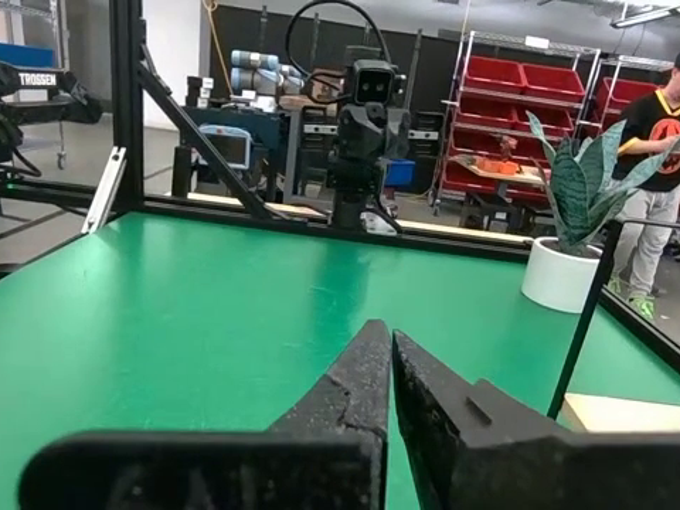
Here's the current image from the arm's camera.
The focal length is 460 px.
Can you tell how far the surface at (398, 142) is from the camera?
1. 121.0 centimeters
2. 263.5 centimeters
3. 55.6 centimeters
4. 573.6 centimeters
3

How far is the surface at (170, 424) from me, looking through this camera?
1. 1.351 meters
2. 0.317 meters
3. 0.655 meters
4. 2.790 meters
2

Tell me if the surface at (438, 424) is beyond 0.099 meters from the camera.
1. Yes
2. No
2

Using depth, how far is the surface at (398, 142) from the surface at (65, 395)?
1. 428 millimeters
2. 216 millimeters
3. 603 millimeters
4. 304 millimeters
1

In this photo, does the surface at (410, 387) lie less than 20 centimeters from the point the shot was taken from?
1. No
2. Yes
2

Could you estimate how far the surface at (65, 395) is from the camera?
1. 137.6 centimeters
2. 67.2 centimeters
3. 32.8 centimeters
3

